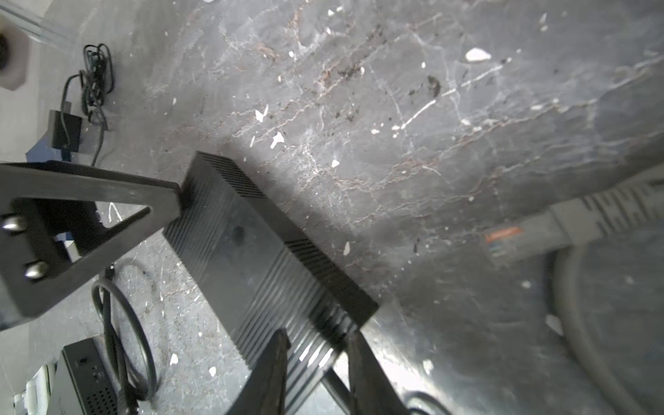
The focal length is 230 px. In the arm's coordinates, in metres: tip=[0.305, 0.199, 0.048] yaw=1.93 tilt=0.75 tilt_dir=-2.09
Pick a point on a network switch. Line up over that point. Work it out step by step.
Network switch: pixel (258, 251)
Where the gripper would land: (323, 334)
Error right in the picture ~ -0.038 m
Error up in the picture ~ 0.032 m
Picture right, in the arm's axes = (cos(yaw), sin(yaw)) = (cos(1.93), sin(1.93)) = (-0.352, 0.936)
Picture up, in the arm's axes = (-sin(yaw), cos(yaw)) = (-0.936, -0.352)
Move = error right * picture right + error up * picture up = -0.038 * (-0.352, 0.936) + 0.032 * (-0.936, -0.352) = (-0.017, -0.047) m
Goal = tip + move = (0.305, 0.199) + (-0.017, -0.047) = (0.288, 0.152) m
Distance to move = sqrt((-0.017)**2 + (-0.047)**2) = 0.050 m
Lined up before moving (within 0.02 m)? 0.050 >= 0.02, so no
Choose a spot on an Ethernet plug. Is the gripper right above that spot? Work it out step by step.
Ethernet plug: pixel (503, 244)
Where the gripper would land: (323, 334)
Error right in the picture ~ 0.065 m
Error up in the picture ~ 0.037 m
Picture right, in the arm's axes = (cos(yaw), sin(yaw)) = (cos(1.93), sin(1.93)) = (-0.352, 0.936)
Picture up, in the arm's axes = (-sin(yaw), cos(yaw)) = (-0.936, -0.352)
Move = error right * picture right + error up * picture up = 0.065 * (-0.352, 0.936) + 0.037 * (-0.936, -0.352) = (-0.058, 0.048) m
Goal = tip + move = (0.305, 0.199) + (-0.058, 0.048) = (0.247, 0.247) m
Distance to move = sqrt((-0.058)**2 + 0.048**2) = 0.075 m
Lined up (within 0.02 m)? 0.075 >= 0.02, so no
